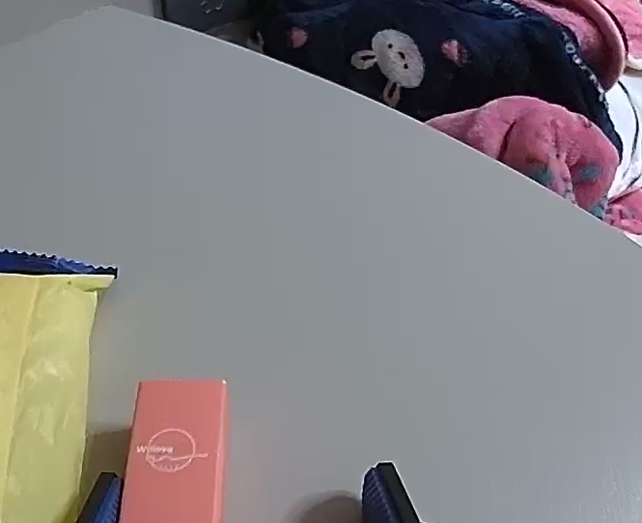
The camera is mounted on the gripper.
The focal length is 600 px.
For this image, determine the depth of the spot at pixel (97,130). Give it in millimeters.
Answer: 244 millimeters.
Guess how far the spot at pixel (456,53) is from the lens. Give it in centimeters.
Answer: 37.3 centimeters.
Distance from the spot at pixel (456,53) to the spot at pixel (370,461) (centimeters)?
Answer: 31.5 centimeters.
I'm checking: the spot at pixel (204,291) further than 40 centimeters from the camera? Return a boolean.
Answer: False
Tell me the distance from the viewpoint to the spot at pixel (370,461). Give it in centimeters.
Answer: 13.2 centimeters.
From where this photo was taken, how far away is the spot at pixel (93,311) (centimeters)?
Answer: 15.3 centimeters.
